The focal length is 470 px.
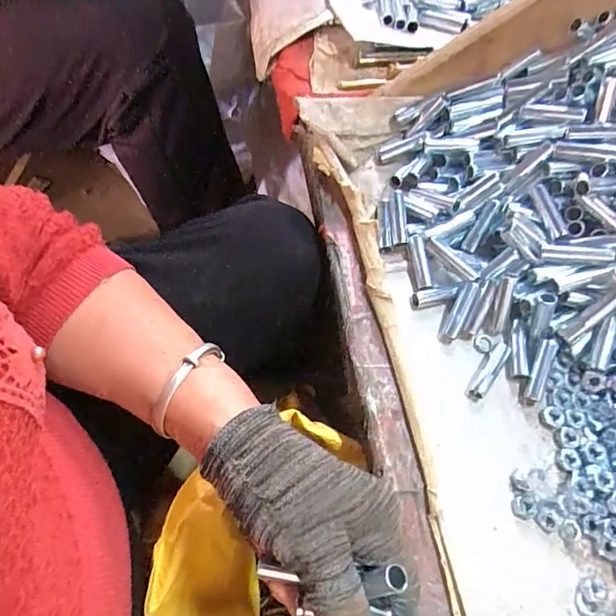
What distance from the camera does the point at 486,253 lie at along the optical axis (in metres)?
0.375

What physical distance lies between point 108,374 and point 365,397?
169mm

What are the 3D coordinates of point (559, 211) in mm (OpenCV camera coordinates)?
(179, -68, 344)

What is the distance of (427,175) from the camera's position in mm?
383

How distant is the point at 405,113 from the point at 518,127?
88 mm

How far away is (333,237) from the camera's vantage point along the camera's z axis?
371 mm

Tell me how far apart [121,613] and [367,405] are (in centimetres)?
19.7

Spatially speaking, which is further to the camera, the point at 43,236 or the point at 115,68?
the point at 115,68

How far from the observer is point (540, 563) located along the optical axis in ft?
0.954

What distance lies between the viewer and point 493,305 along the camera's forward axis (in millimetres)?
344

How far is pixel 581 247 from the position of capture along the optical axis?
32.8 cm

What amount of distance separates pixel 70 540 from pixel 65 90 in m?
0.465

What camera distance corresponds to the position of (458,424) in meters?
0.322

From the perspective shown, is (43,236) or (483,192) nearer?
(43,236)

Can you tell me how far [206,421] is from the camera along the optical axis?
0.819 ft

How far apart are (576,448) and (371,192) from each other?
237 mm

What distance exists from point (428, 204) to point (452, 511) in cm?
22.1

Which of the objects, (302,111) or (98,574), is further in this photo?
(302,111)

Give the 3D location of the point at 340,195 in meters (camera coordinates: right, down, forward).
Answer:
(0.026, -0.090, 0.378)

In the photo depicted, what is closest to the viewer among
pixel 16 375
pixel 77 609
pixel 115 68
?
pixel 16 375

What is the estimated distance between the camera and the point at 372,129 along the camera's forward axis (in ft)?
1.309

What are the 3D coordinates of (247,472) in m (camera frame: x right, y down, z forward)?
(-0.030, 0.082, 0.228)

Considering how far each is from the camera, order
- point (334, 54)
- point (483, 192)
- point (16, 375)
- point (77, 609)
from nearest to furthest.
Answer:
point (16, 375), point (77, 609), point (483, 192), point (334, 54)
